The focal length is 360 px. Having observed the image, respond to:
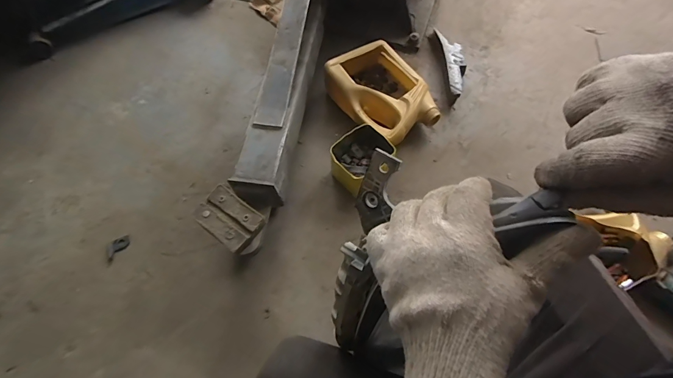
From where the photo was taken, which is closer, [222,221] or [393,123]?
[222,221]

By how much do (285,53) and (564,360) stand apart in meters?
0.816

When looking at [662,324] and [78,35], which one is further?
[78,35]

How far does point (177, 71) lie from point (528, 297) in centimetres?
113.9

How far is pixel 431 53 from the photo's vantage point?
3.502ft

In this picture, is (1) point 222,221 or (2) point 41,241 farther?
(2) point 41,241

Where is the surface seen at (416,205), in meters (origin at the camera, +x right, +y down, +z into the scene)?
(0.061, 0.013, 0.272)

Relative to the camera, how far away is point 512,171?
35.36 inches

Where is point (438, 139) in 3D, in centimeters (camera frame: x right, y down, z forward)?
(27.0, -13.1, 94.2)

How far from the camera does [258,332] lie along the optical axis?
725 millimetres

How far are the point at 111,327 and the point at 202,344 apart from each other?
0.201 m

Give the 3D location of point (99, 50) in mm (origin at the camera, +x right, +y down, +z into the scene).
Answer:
(-770, -448, 1155)

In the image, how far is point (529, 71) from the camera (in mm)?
1049

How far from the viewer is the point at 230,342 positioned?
0.717 m

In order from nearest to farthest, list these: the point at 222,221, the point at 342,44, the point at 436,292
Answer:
the point at 436,292, the point at 222,221, the point at 342,44

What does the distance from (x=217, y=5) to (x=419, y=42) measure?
70.9 cm

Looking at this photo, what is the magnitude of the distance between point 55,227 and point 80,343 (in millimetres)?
294

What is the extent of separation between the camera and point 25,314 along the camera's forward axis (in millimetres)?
759

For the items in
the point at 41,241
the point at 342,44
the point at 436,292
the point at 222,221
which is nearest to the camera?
the point at 436,292

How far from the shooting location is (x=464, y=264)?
0.696 ft

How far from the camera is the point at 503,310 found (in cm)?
20.8

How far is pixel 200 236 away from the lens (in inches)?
32.66

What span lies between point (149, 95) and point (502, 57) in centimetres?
105.6
